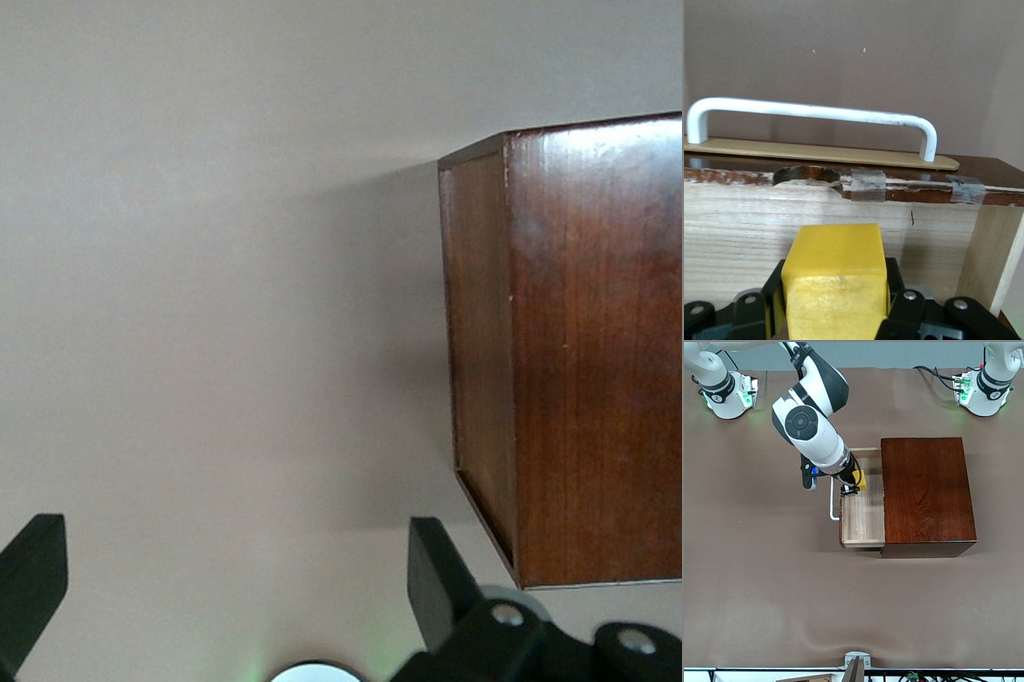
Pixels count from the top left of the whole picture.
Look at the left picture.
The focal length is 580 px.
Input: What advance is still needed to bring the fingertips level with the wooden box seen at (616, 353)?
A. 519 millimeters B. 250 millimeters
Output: B
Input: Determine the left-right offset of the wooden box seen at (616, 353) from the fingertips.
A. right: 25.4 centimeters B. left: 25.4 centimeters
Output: A
